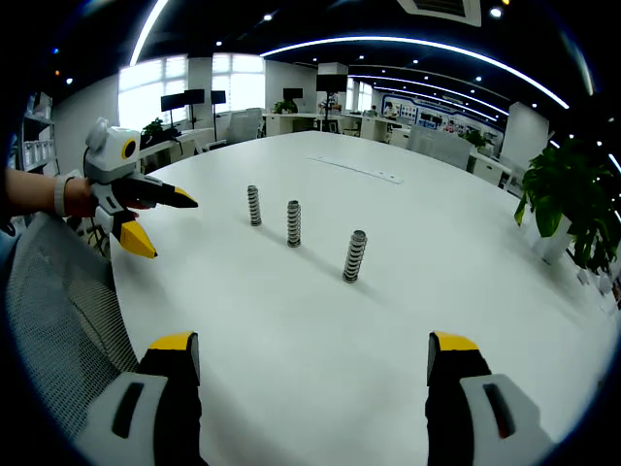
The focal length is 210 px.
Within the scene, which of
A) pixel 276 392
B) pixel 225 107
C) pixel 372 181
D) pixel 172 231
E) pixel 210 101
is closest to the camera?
pixel 276 392

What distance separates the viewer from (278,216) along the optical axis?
31.3cm

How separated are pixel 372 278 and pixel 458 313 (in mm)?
112

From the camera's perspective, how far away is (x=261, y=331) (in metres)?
0.161

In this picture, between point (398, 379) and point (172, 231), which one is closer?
point (398, 379)

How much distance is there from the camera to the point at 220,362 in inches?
5.18

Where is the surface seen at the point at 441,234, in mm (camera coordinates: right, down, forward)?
(215, -8, 296)

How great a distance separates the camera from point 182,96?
2.784 m

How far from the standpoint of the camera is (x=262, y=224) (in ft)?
0.965

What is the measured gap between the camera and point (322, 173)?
48.9 centimetres

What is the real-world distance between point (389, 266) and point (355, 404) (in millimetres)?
162

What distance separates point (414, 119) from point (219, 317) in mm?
8120

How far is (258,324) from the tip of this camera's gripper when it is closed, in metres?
0.069

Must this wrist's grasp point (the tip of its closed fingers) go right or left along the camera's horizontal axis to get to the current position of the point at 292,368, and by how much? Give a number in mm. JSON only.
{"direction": "left", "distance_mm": 21}

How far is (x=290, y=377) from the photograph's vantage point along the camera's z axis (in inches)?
5.11

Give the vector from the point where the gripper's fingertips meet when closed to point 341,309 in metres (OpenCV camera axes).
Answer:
(0.021, 0.005, 0.059)

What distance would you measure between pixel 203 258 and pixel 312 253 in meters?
0.139

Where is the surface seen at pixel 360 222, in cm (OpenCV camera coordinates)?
(7.1, -2.6, 30.9)

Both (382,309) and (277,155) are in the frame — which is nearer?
(382,309)

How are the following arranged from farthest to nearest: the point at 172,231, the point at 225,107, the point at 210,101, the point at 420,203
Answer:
the point at 225,107 > the point at 210,101 > the point at 420,203 > the point at 172,231

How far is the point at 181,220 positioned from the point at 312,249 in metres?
0.235

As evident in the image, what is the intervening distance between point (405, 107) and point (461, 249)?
807.7cm

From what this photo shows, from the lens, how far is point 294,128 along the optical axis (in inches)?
152.53

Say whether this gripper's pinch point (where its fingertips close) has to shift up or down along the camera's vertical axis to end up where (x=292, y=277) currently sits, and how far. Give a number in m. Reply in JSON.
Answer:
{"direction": "up", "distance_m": 0.021}

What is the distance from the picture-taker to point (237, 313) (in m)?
0.173

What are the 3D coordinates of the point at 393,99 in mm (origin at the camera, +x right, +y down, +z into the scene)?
(2982, -5291, 5927)

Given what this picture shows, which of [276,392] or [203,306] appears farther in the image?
[203,306]
